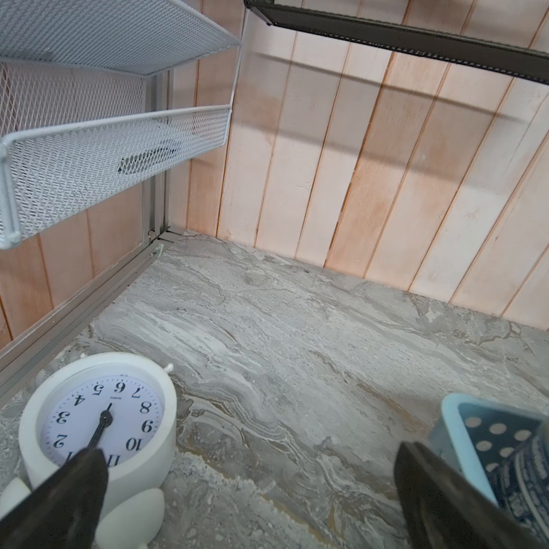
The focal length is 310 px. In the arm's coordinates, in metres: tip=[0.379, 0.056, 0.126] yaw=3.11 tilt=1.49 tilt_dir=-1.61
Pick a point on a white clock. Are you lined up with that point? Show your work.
White clock: pixel (104, 417)
Going straight down, the gripper lands: below the picture
Gap right in the picture: about -0.077 m
Gap up in the picture: about 0.063 m
Picture right, in the arm's axes = (cos(yaw), sin(yaw)) = (cos(3.11), sin(3.11)) = (-1.000, 0.032)
Picture up, in the arm's axes = (-sin(yaw), cos(yaw)) = (-0.032, -1.000)
Move = gap right * picture right + gap up * picture up = -0.077 * (-1.000, 0.032) + 0.063 * (-0.032, -1.000) = (0.075, -0.065) m
New position = tip + move = (0.379, 0.056) + (0.075, -0.065) = (0.454, -0.009) m
Length of the move = sqrt(0.075^2 + (-0.065)^2) = 0.099 m
Lined up (within 0.02 m)? 0.099 >= 0.02, so no
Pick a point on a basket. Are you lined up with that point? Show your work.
Basket: pixel (456, 417)
Going straight down, the gripper lands: below the picture
Gap right in the picture: about 0.123 m
Gap up in the picture: about 0.055 m
Picture right, in the arm's axes = (cos(yaw), sin(yaw)) = (cos(3.11), sin(3.11)) = (-1.000, 0.032)
Picture up, in the arm's axes = (-sin(yaw), cos(yaw)) = (-0.032, -1.000)
Move = gap right * picture right + gap up * picture up = 0.123 * (-1.000, 0.032) + 0.055 * (-0.032, -1.000) = (-0.125, -0.051) m
New position = tip + move = (0.379, 0.056) + (-0.125, -0.051) = (0.254, 0.005) m
Length of the move = sqrt((-0.125)^2 + (-0.051)^2) = 0.135 m
Lined up (within 0.02 m)? 0.135 >= 0.02, so no
